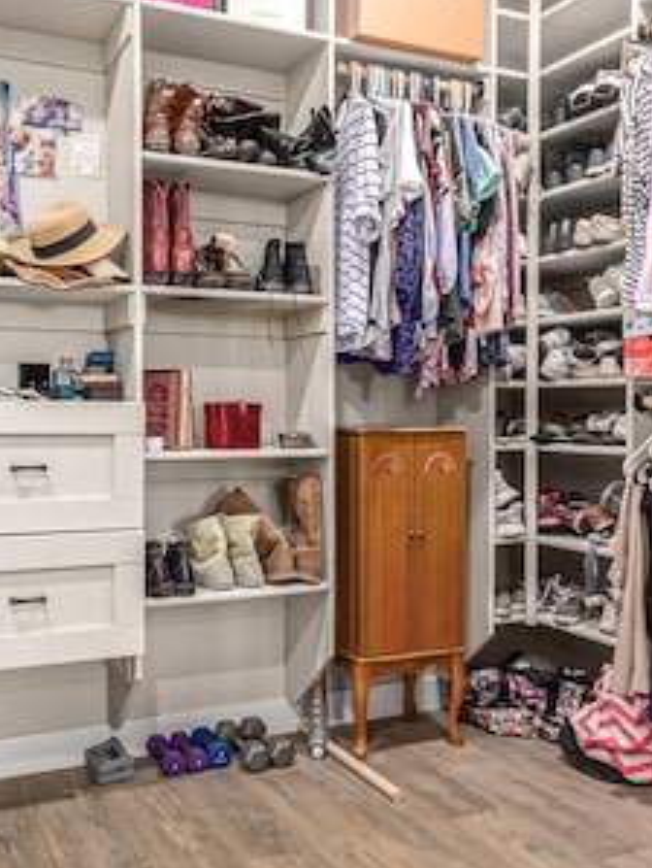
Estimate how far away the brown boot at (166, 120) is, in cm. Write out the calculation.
Edge pixels: (166, 78), (160, 152)
Real span across the line of sight ≈ 21.8 cm
Span in pixels = √((166 − 160)² + (152 − 78)²) = 74 px
Focal length ≈ 890 px
Depth = focal length × real span / span in pixels = 890 × 21.8 / 74 = 262.2 cm
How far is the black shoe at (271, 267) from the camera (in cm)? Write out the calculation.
Edge pixels: (272, 237), (272, 291)
Real span across the line of sight ≈ 16.8 cm
Span in pixels = 291 − 237 = 54 px
Depth = focal length × real span / span in pixels = 890 × 16.8 / 54 = 276.9 cm
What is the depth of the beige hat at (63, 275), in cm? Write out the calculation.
Edge pixels: (3, 272), (128, 275)
Real span across the line of sight ≈ 33.6 cm
Span in pixels = √((128 − 3)² + (275 − 272)²) = 125 px
Depth = focal length × real span / span in pixels = 890 × 33.6 / 125 = 239.2 cm
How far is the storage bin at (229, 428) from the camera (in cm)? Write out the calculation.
Edge pixels: (203, 425), (261, 425)
Real span across the line of sight ≈ 18.3 cm
Span in pixels = 261 − 203 = 58 px
Depth = focal length × real span / span in pixels = 890 × 18.3 / 58 = 280.8 cm
